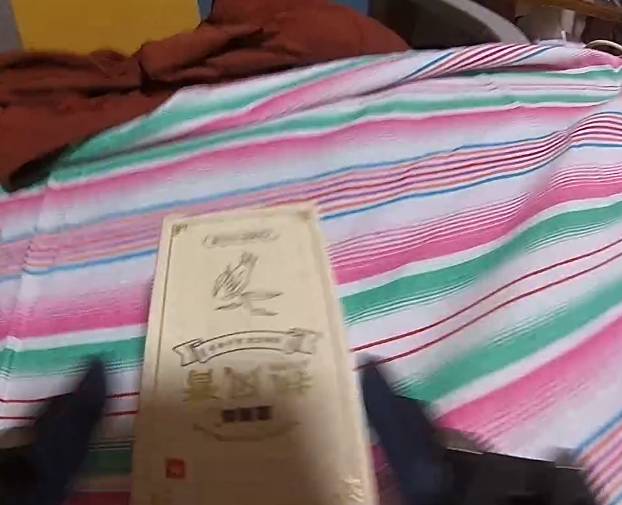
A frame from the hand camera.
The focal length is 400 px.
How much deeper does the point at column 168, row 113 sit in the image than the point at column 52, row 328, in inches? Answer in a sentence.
The additional distance from the camera to the point at column 168, row 113, beyond the point at column 52, row 328, is 3.3 inches.
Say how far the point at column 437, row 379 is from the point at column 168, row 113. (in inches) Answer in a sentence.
distance from the point at column 437, row 379 to the point at column 168, row 113 is roughly 8.4 inches
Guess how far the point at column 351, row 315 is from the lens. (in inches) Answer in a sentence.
The point at column 351, row 315 sits 6.3 inches from the camera.
